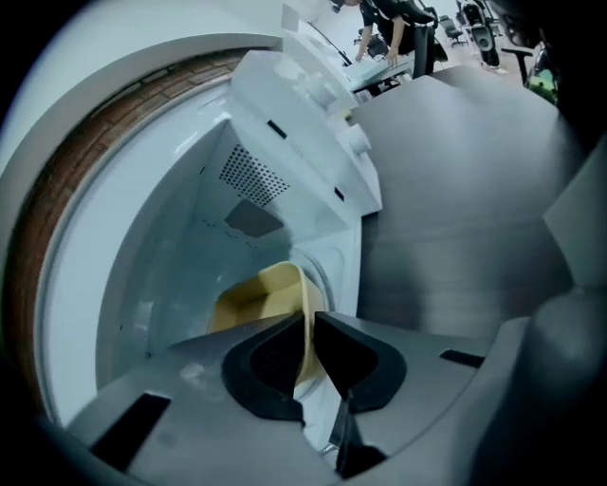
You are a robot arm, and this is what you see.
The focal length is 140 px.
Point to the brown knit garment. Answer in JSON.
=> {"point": null}
I need to know if the container is closer than 10 cm to the camera. Answer in JSON.
=> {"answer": false}
what is distance of pixel [321, 200] to the camera
Answer in cm. A rough figure will do. Answer in JSON.
=> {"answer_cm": 14}
